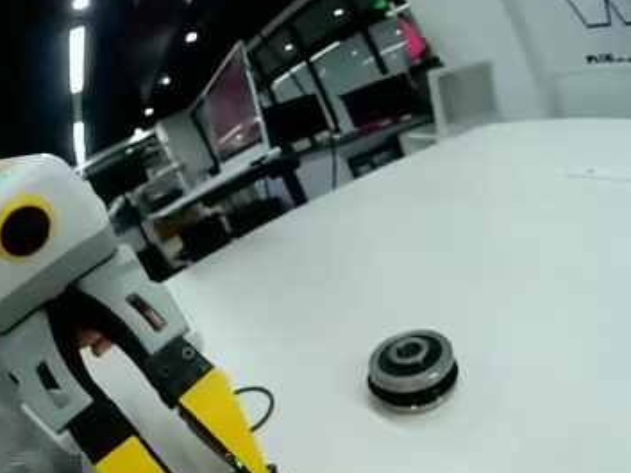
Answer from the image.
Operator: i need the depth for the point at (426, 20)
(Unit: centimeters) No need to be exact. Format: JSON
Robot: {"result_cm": 206}
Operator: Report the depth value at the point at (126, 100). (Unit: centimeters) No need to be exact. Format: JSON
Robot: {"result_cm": 385}
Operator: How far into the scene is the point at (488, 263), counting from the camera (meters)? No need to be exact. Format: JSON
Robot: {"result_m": 0.26}
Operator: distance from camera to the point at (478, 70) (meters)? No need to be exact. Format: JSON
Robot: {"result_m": 1.64}
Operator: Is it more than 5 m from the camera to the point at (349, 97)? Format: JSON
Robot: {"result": false}
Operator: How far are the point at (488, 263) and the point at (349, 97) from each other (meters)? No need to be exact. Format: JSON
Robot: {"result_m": 3.19}
